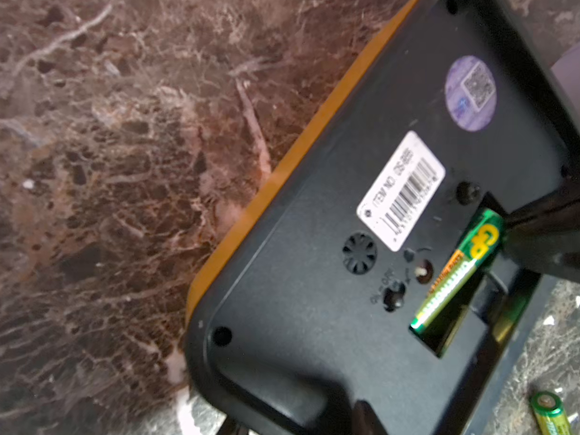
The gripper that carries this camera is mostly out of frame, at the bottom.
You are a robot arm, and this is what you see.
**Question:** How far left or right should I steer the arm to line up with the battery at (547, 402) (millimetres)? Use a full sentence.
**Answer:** To line the gripper up with the battery at (547, 402), it needs to move 135 millimetres to the right.

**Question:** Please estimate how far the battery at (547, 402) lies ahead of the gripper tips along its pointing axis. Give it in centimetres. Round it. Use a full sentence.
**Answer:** The approach-axis offset between the TCP and the battery at (547, 402) is 5 centimetres.

